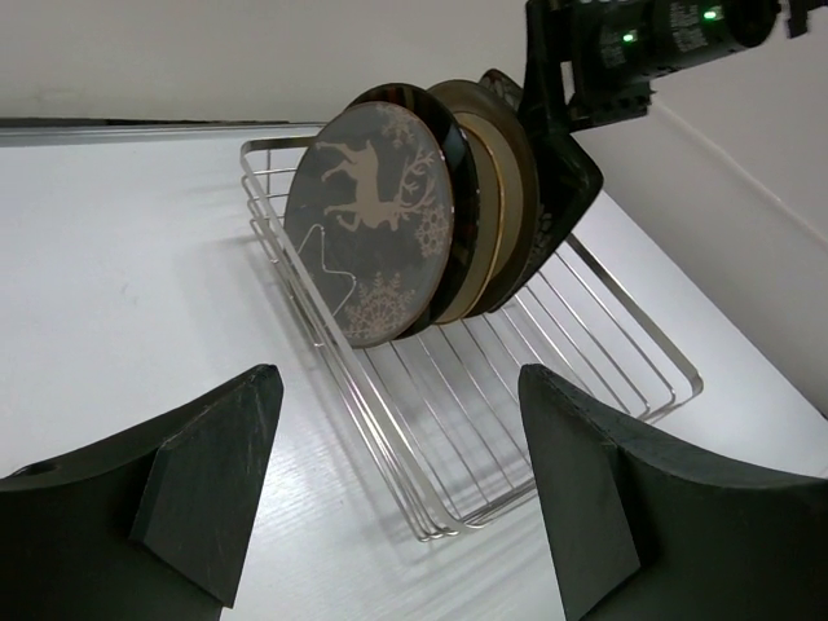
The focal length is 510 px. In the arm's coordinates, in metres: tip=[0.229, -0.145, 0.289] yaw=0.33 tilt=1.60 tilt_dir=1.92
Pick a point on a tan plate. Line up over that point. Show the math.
Tan plate: pixel (463, 97)
Spot straight below the gripper: (289, 593)
Offset right in the image ≈ 0.066 m
Offset up in the image ≈ 0.334 m
Image right, in the arm's axes = (cos(yaw), sin(yaw)) = (cos(0.33), sin(0.33)) = (0.946, 0.324)
Image up, in the arm's axes = (-sin(yaw), cos(yaw)) = (-0.324, 0.946)
Move = offset right × image right + offset up × image up = 0.066 × (0.946, 0.324) + 0.334 × (-0.324, 0.946) = (-0.046, 0.337) m
New position = tip + move = (0.229, -0.145) + (-0.046, 0.337) = (0.183, 0.192) m
Length of the move = √((-0.046)² + 0.337²) = 0.340 m
Lined up before the move (within 0.02 m)? 0.340 ≥ 0.02, so no
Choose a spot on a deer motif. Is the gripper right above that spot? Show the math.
Deer motif: pixel (360, 164)
Spot straight below the gripper: (289, 593)
Offset right in the image ≈ -0.005 m (measured parallel to the ground, though from here the point appears right of the landing spot)
Offset up in the image ≈ 0.309 m
Image right, in the arm's axes = (cos(yaw), sin(yaw)) = (cos(0.33), sin(0.33)) = (0.946, 0.324)
Image up, in the arm's axes = (-sin(yaw), cos(yaw)) = (-0.324, 0.946)
Move = offset right × image right + offset up × image up = -0.005 × (0.946, 0.324) + 0.309 × (-0.324, 0.946) = (-0.105, 0.291) m
New position = tip + move = (0.229, -0.145) + (-0.105, 0.291) = (0.124, 0.146) m
Length of the move = √((-0.105)² + 0.291²) = 0.309 m
Lined up (within 0.02 m)? 0.309 ≥ 0.02, so no
